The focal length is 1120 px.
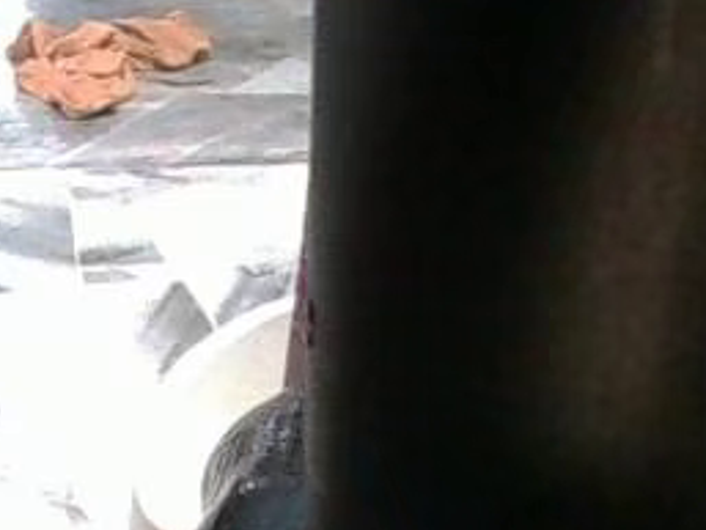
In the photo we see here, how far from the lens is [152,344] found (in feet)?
4.431

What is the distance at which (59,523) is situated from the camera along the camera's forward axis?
109.0cm

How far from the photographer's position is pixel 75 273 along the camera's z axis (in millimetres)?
1456

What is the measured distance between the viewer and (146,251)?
1518 millimetres
